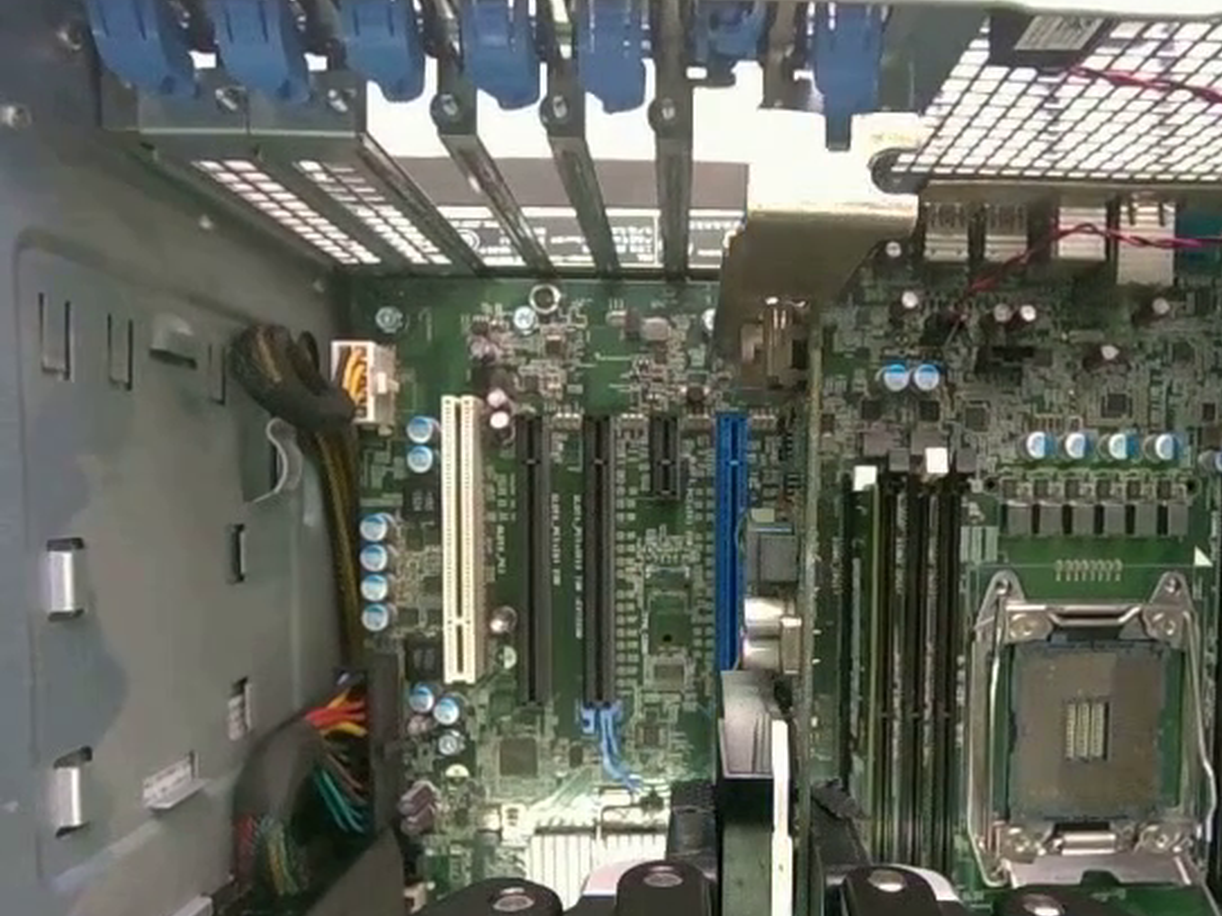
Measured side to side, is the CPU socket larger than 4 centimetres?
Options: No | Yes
Yes
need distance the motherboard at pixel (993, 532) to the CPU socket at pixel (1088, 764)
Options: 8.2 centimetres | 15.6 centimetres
8.2 centimetres
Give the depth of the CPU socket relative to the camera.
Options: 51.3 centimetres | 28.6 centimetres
28.6 centimetres
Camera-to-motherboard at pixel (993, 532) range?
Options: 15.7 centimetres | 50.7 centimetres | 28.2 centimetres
28.2 centimetres
